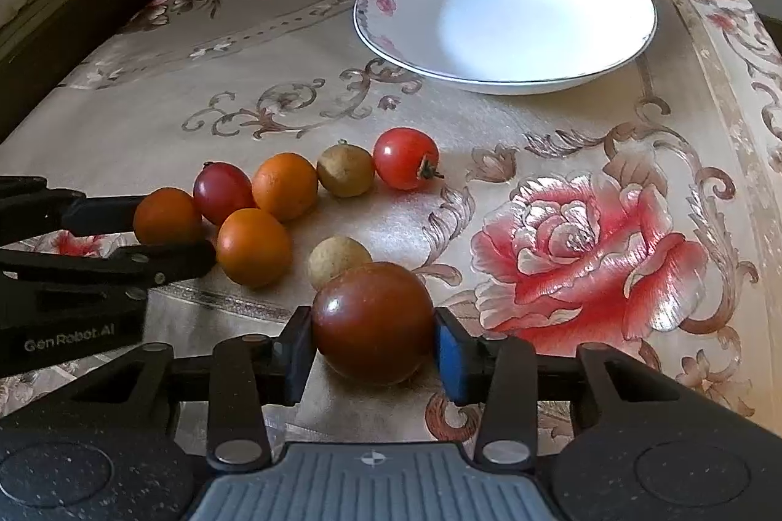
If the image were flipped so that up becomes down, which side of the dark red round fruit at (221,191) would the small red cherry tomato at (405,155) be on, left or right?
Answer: right
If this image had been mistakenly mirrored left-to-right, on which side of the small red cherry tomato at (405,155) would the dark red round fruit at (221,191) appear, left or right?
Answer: right
